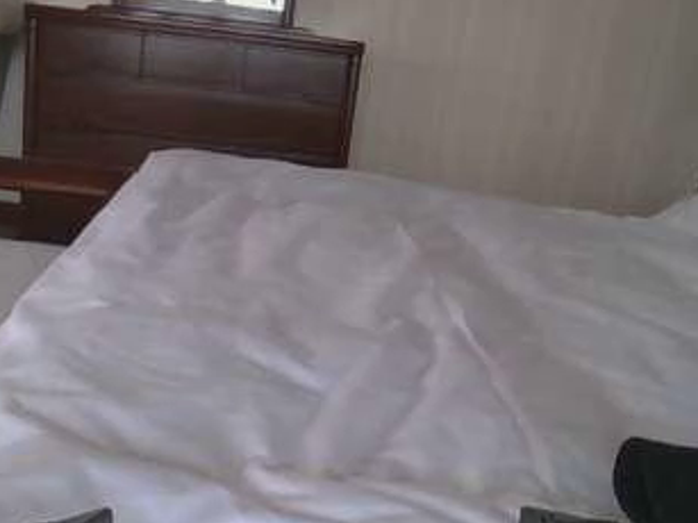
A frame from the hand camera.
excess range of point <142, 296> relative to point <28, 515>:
16 inches
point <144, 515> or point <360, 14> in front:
point <144, 515>
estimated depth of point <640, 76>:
150 inches
